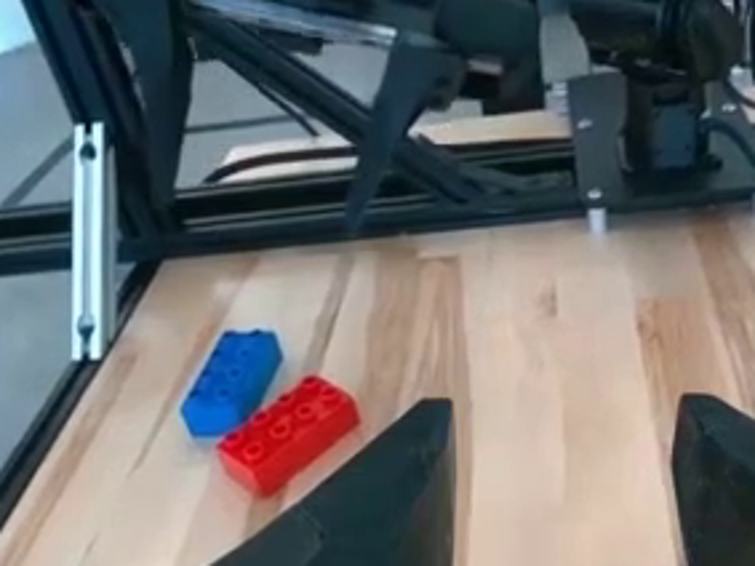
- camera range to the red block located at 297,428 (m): 0.42
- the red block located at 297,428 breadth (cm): 3
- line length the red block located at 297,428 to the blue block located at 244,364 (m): 0.07
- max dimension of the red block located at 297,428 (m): 0.07
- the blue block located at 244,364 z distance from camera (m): 0.47
